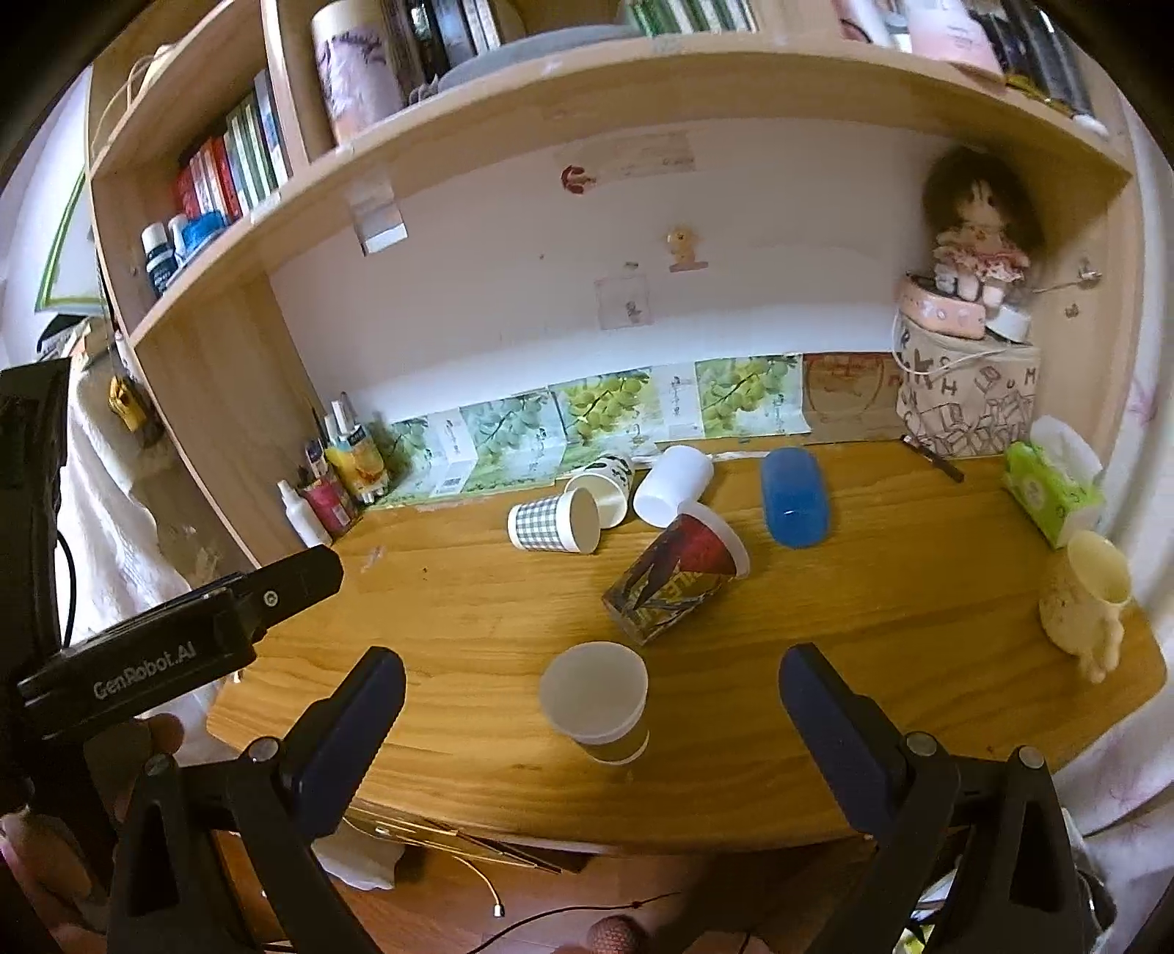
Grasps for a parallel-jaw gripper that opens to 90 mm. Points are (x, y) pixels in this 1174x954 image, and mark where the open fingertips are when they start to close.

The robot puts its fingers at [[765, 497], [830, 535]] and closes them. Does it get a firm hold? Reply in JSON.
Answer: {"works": false, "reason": "finger_hits_object"}

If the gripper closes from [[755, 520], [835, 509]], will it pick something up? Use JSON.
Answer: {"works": true}

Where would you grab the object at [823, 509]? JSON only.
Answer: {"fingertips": [[752, 500], [831, 497]]}

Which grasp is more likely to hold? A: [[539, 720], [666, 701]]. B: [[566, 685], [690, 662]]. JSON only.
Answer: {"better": "A", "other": "finger_hits_object"}

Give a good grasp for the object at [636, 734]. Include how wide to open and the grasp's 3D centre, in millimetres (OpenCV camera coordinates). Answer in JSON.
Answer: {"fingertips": [[543, 732], [660, 678]], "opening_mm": 90, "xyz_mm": [5, 129, 294]}

